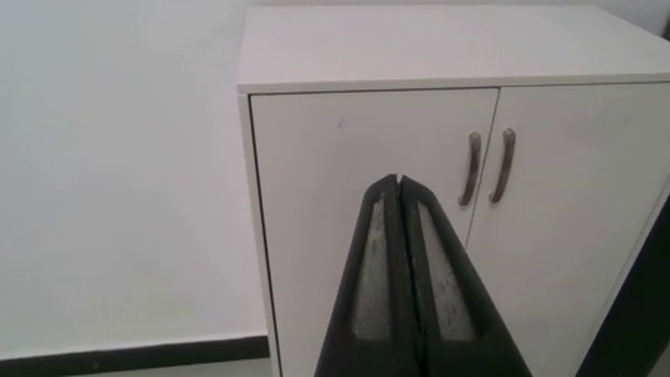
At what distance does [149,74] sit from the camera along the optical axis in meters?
0.687

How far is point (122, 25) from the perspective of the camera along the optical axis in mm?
649

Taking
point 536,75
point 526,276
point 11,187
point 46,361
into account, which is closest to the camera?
point 536,75

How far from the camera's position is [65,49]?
0.658 meters

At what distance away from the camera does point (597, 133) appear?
0.499m

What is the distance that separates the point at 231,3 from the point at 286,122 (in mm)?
290

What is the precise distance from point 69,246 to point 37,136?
209mm

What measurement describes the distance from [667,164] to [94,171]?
782 millimetres

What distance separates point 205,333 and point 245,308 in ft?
0.349

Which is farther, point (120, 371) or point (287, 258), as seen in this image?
point (120, 371)

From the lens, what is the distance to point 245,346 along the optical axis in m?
1.018

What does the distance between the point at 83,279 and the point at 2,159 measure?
252 mm

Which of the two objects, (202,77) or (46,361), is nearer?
(202,77)

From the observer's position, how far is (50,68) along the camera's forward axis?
669mm

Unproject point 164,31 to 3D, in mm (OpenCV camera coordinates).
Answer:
(-223, -205, 658)

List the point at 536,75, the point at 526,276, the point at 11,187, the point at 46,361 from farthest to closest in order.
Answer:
the point at 46,361 → the point at 11,187 → the point at 526,276 → the point at 536,75

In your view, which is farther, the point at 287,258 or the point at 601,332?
the point at 601,332

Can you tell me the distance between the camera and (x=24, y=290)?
2.882 feet

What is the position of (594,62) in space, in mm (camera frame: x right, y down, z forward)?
(263, -127, 481)

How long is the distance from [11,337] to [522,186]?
0.971 metres

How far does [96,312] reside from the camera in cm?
92.8

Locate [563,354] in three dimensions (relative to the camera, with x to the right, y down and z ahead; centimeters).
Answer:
(36.3, 26.3, 73.5)

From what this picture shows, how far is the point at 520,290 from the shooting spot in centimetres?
63.1
